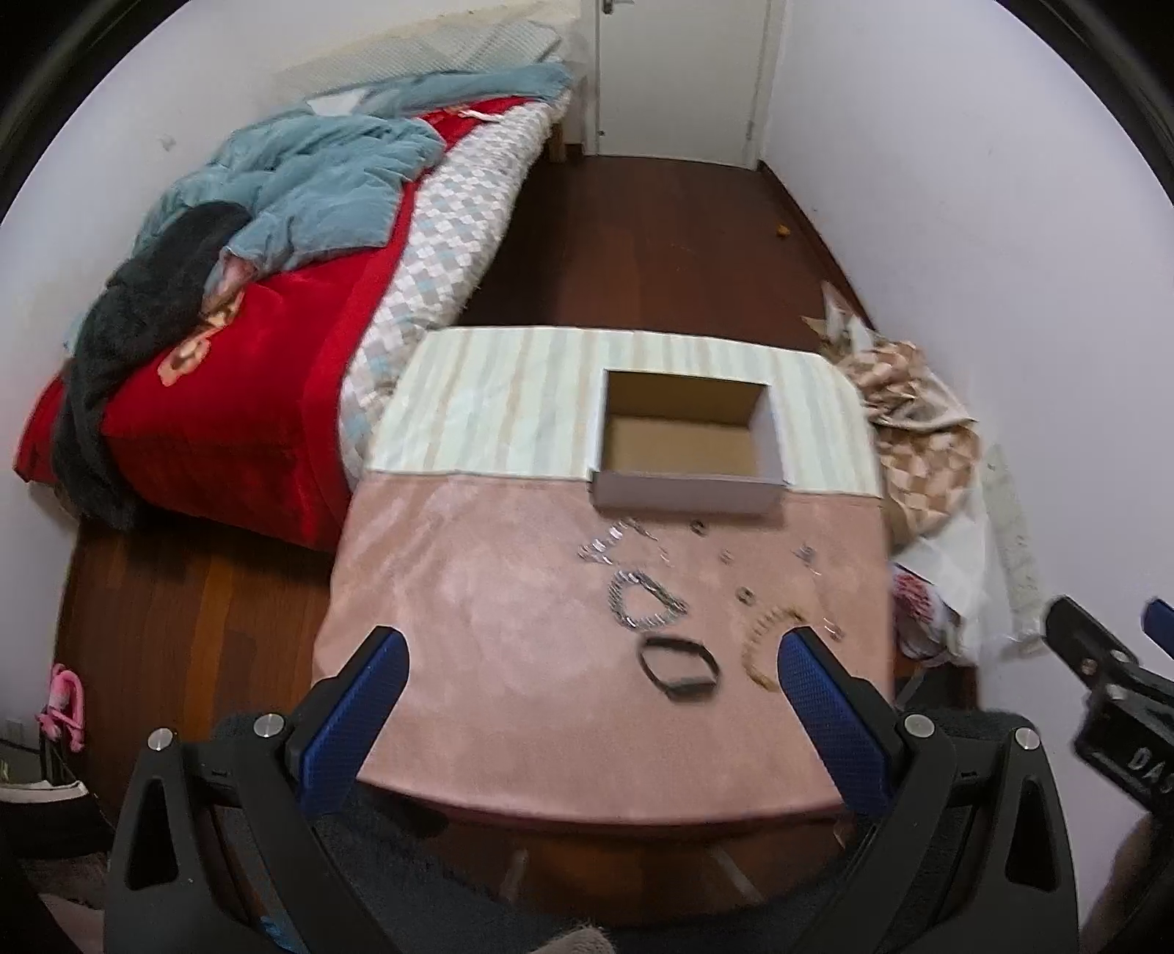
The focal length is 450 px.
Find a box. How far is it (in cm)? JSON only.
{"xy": [682, 445], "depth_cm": 46.3}
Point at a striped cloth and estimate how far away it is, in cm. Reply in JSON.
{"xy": [495, 402], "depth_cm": 49.1}
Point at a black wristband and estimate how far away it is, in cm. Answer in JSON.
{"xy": [695, 687], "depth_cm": 35.3}
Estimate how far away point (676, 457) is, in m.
0.457
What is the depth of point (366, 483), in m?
0.443
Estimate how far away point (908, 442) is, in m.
0.754
